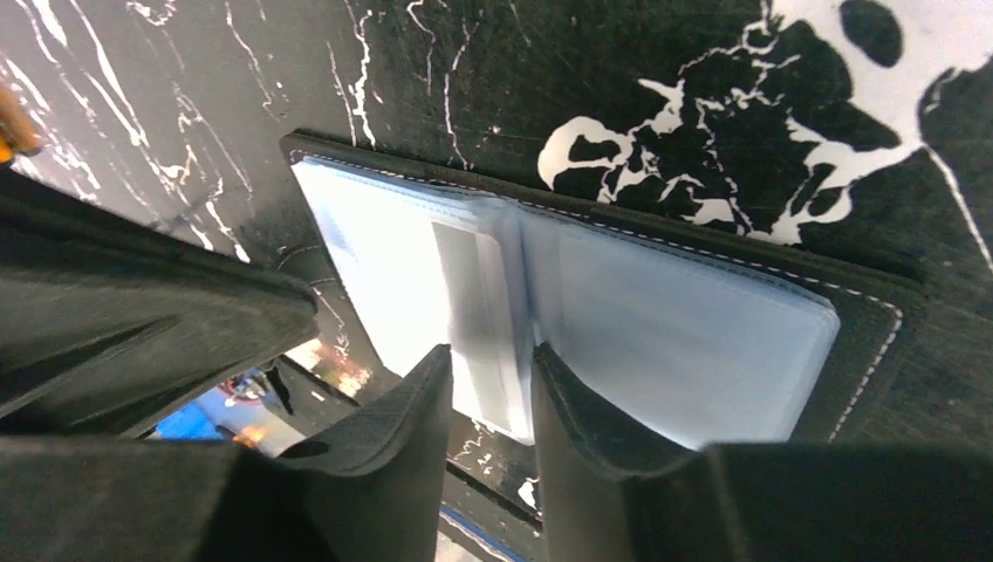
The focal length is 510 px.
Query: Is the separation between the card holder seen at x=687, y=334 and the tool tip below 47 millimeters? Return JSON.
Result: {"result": false}
